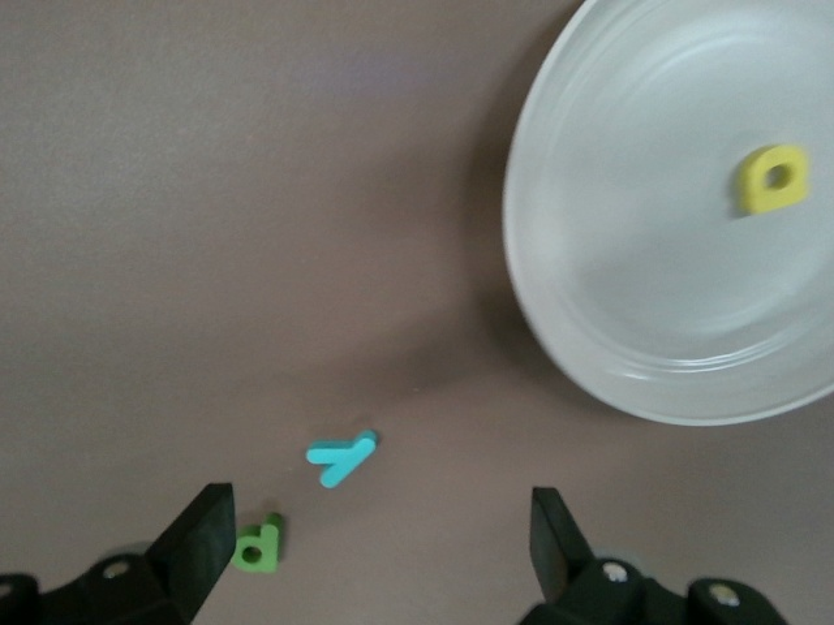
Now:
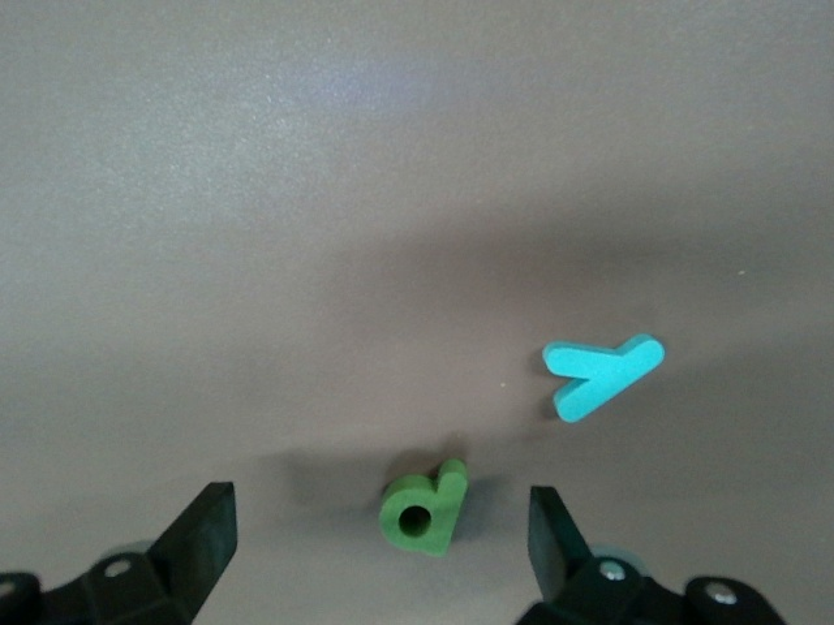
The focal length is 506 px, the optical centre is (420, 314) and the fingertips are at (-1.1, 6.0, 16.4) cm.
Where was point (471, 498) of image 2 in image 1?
[286, 534]
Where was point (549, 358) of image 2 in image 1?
[308, 455]
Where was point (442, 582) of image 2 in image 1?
[280, 584]
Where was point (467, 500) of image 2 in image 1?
[284, 535]
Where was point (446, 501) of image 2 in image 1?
[267, 541]
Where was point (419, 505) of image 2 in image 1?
[252, 545]
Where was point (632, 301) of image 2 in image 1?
[354, 414]
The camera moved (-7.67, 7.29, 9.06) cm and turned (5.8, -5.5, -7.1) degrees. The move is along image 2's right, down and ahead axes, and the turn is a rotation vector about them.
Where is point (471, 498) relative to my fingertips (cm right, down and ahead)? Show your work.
In image 1: (286, 534)
Lens distortion: small
Corrected for the turn = (286, 534) rotated by (-5.8, 5.5, 7.1) degrees = (302, 576)
Disparity in x = 302 - 471 = -169 px
Pixels from centre = 302 - 420 = -118 px
Depth = (focal length * move right - pixels from centre * move ahead) / disparity = (506 * (-7.67) - (-118) * 9.06) / (-169) = (-3881.02 - (-1069.08)) / (-169) = -2811.94 / (-169) = 16.6 cm
Right of the camera = (x - centre x) * depth / focal length = (471 - 420) * 16.6 / 506 = 1.7 cm
Down from the camera = (y - centre y) * depth / focal length = (498 - 314) * 16.6 / 506 = 6.0 cm
From the fingertips = (right, down, depth) - fingertips = (1.7, 6.0, 16.6) - (-1.1, 6.0, 16.4) = (2.8, 0.0, 0.2) cm
Is that point where the fingertips would close? maybe
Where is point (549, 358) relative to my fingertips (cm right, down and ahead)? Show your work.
In image 1: (308, 455)
Lens distortion: small
Corrected for the turn = (308, 455) rotated by (-5.8, 5.5, 7.1) degrees = (335, 496)
Disparity in x = 335 - 549 = -214 px
Pixels from centre = 335 - 420 = -85 px
Depth = (focal length * move right - pixels from centre * move ahead) / disparity = (506 * (-7.67) - (-85) * 9.06) / (-214) = (-3881.02 - (-770.1)) / (-214) = -3110.92 / (-214) = 14.5 cm
Right of the camera = (x - centre x) * depth / focal length = (549 - 420) * 14.5 / 506 = 3.7 cm
Down from the camera = (y - centre y) * depth / focal length = (358 - 314) * 14.5 / 506 = 1.3 cm
From the fingertips = (right, down, depth) - fingertips = (3.7, 1.3, 14.5) - (-1.1, 6.0, 16.4) = (4.8, -4.7, -1.9) cm
Is that point where the fingertips would close? no
